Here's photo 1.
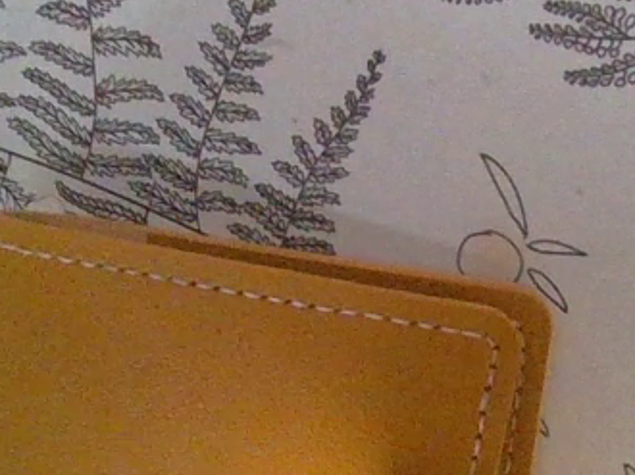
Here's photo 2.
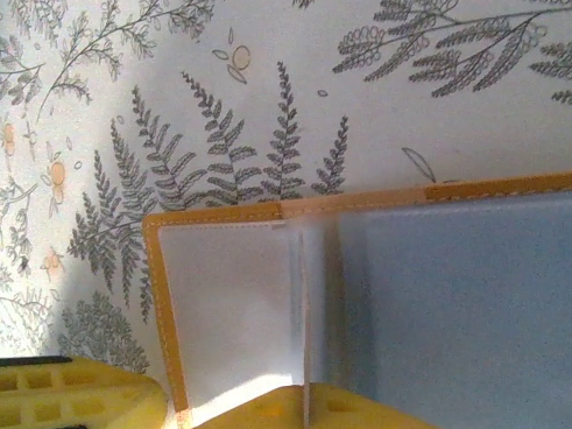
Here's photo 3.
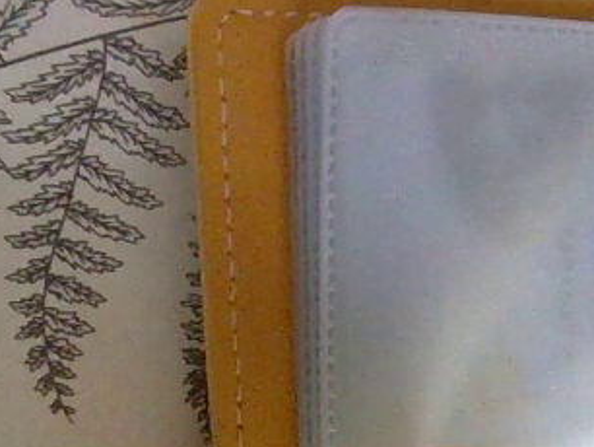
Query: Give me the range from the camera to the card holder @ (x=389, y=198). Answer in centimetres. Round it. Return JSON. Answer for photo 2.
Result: {"result_cm": 11}
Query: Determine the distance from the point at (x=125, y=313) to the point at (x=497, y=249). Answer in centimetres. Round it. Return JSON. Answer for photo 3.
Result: {"result_cm": 5}
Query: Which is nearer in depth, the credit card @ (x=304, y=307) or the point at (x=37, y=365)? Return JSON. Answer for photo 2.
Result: {"result": "credit card @ (x=304, y=307)"}
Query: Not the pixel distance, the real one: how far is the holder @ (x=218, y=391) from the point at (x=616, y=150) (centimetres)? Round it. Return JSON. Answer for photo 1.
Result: {"result_cm": 6}
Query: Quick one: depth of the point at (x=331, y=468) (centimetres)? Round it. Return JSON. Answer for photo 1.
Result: {"result_cm": 9}
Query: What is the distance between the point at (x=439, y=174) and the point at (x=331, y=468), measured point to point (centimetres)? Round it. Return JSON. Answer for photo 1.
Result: {"result_cm": 4}
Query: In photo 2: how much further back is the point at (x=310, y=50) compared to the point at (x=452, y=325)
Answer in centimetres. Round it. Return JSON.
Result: {"result_cm": 3}
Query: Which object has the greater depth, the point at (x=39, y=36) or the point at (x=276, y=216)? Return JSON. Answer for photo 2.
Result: {"result": "point at (x=39, y=36)"}
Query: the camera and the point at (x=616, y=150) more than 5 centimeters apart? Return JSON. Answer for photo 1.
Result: {"result": true}
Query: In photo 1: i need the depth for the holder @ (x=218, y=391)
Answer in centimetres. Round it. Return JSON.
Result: {"result_cm": 10}
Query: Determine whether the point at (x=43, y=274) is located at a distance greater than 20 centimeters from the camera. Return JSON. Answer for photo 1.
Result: {"result": false}
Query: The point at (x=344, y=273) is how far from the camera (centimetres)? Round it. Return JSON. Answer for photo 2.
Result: {"result_cm": 12}
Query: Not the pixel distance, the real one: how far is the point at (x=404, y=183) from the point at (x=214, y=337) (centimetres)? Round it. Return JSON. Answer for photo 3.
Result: {"result_cm": 3}
